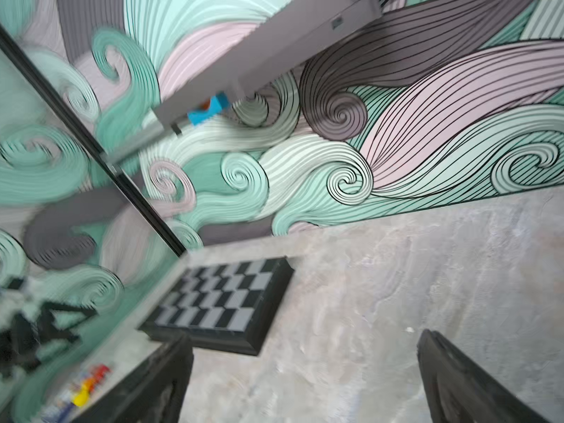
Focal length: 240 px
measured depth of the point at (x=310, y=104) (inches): 19.0
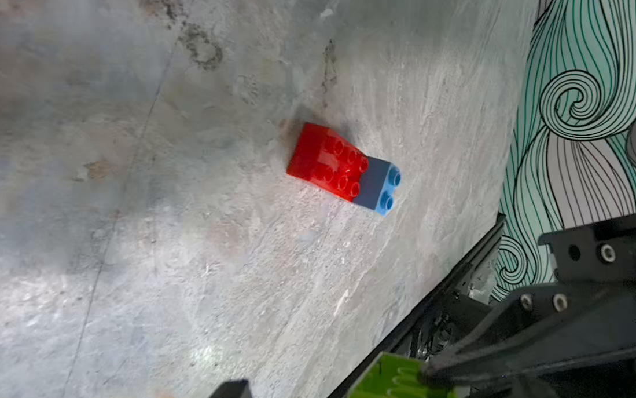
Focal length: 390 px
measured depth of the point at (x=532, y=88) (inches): 25.5
